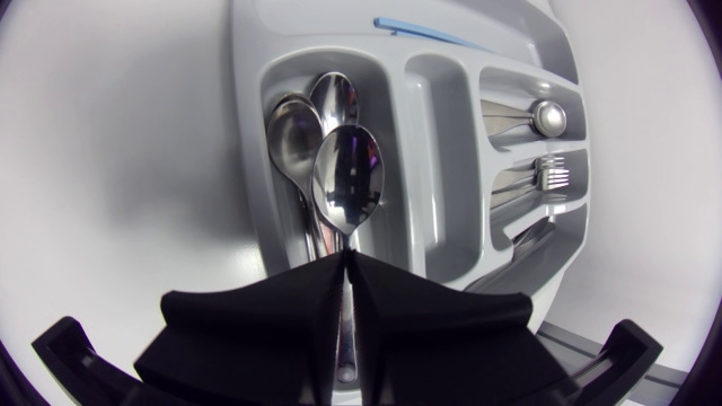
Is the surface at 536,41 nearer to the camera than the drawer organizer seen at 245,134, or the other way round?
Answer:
drawer organizer seen at 245,134
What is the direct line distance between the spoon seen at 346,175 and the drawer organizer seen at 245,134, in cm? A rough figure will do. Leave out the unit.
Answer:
4
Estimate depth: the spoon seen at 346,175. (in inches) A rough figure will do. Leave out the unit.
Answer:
4
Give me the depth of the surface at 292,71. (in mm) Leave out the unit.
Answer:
112
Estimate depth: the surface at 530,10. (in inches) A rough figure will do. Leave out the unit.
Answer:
6
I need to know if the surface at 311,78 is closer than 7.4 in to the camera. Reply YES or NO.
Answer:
YES.
